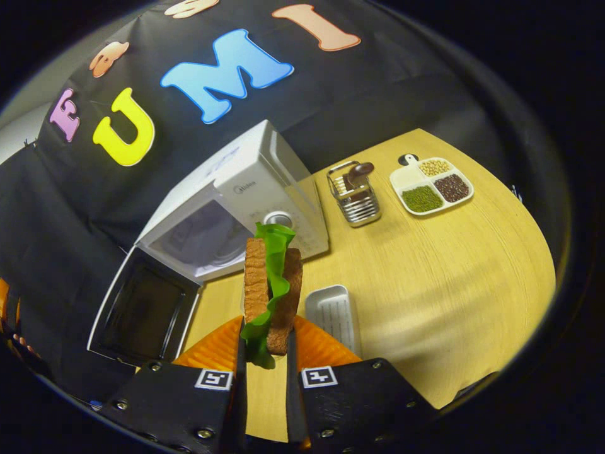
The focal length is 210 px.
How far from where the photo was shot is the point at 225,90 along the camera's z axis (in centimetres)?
42.4

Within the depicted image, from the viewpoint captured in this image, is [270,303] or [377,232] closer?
[270,303]

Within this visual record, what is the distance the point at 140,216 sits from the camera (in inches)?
25.34

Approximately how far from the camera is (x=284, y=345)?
3.96 inches

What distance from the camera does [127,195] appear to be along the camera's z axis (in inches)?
22.19

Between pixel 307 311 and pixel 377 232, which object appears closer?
pixel 307 311

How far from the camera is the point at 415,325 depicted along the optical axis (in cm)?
22.0

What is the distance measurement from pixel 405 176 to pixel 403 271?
23.5 centimetres

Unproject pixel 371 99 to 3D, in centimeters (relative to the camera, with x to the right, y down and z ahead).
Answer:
(23.3, -43.1, 46.7)

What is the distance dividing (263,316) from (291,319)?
0.072 feet

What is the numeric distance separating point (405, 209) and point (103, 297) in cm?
131.9

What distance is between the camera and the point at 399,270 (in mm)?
297

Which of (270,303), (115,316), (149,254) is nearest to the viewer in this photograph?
(270,303)

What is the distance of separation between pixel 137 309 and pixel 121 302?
4.7 centimetres

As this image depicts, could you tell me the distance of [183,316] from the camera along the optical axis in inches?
16.03

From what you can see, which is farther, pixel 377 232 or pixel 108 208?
pixel 108 208

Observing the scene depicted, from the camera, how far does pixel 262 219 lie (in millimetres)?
316

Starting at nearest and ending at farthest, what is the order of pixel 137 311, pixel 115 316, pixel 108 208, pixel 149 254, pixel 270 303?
pixel 270 303 → pixel 115 316 → pixel 137 311 → pixel 149 254 → pixel 108 208

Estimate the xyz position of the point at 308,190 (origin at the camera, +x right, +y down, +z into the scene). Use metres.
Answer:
(0.014, -0.085, 0.406)

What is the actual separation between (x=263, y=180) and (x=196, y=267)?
409 mm

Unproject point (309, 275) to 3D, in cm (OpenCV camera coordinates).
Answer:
(1.5, 10.7, 38.6)

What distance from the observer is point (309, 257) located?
0.416 metres

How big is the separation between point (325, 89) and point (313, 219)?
1.480ft
